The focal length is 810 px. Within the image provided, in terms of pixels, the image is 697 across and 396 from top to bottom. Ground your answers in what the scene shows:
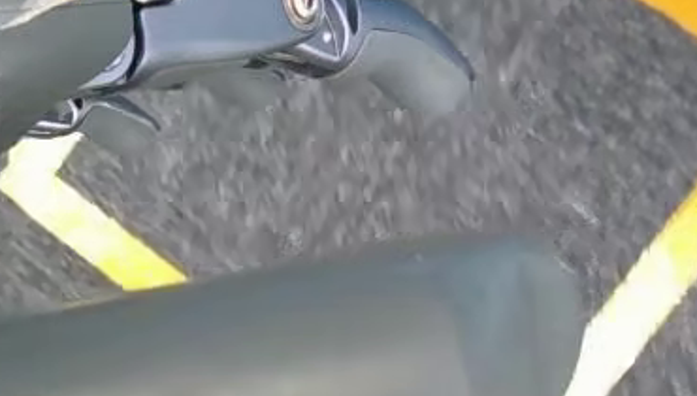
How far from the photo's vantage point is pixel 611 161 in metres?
0.25

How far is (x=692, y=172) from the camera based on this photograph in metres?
0.25

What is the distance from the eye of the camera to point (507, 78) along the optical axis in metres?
0.24

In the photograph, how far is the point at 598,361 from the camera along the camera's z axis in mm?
244

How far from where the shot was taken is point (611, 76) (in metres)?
0.24

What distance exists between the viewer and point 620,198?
0.809ft
